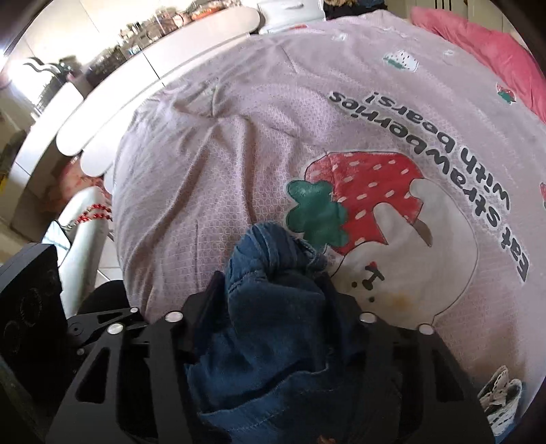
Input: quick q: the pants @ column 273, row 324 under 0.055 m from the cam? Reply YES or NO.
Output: NO
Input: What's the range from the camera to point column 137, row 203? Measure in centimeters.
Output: 19.0 cm
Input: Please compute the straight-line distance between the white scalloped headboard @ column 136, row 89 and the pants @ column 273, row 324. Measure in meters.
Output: 1.098 m
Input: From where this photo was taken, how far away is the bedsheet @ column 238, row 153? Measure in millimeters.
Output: 173 mm
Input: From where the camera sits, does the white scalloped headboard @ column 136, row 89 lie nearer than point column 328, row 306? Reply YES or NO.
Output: NO
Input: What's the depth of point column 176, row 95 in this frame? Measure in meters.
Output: 0.276 m
